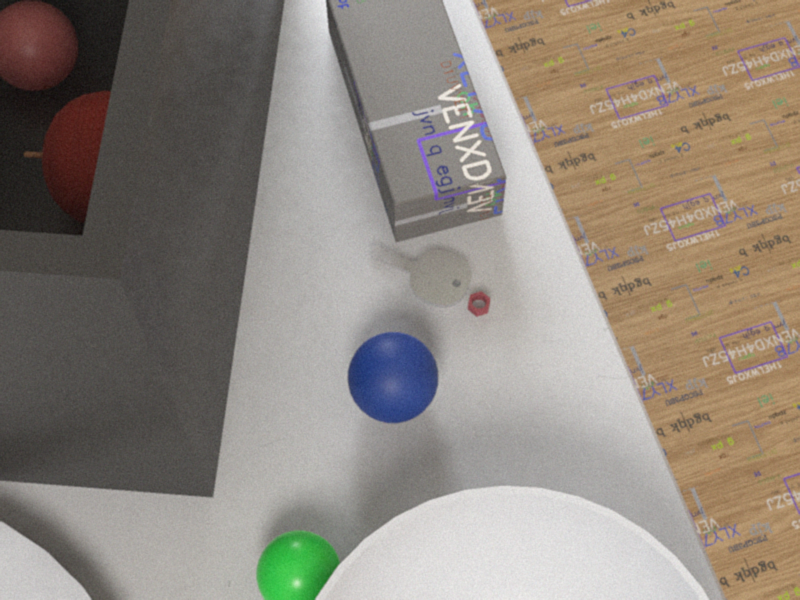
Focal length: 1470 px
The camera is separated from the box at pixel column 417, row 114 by 0.674 m.
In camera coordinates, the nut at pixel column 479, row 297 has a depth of 0.674 m.
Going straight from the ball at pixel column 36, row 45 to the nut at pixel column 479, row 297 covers 0.239 m.
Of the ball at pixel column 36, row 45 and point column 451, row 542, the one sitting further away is the ball at pixel column 36, row 45.
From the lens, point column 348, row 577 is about 0.565 m away.
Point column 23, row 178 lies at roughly 0.703 m from the camera.
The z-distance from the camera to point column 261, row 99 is 0.694 m.
